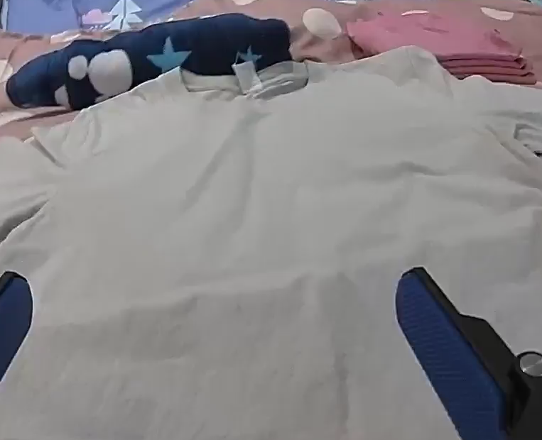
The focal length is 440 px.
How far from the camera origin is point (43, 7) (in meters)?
0.86

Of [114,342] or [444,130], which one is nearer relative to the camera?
[114,342]

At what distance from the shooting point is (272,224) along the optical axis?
0.31 metres

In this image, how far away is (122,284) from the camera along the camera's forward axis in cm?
27.5

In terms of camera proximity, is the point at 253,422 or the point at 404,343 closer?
the point at 253,422

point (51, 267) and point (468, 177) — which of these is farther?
point (468, 177)

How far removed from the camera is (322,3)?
2.411ft

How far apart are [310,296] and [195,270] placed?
0.250 ft

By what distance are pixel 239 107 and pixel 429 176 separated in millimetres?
203

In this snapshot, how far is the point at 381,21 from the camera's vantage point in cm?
67.7

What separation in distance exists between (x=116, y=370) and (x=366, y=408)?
13.8 cm

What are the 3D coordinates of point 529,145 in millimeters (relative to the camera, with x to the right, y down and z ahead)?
(239, -57, 348)

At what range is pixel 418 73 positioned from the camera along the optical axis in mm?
457

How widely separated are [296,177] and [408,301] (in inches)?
9.71

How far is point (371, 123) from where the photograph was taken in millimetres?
404

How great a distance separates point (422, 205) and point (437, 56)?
9.92 inches

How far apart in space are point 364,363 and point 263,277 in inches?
3.36

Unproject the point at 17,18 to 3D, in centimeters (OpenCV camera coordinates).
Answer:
(-60.8, -47.2, 84.6)

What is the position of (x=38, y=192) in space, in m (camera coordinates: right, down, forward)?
(-0.203, -0.019, 0.348)

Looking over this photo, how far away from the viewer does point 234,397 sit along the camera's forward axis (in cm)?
22.1

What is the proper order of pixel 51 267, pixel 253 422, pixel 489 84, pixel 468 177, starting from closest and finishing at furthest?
1. pixel 253 422
2. pixel 51 267
3. pixel 468 177
4. pixel 489 84

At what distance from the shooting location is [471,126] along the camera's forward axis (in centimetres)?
38.2

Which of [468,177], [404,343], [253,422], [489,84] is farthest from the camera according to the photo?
[489,84]
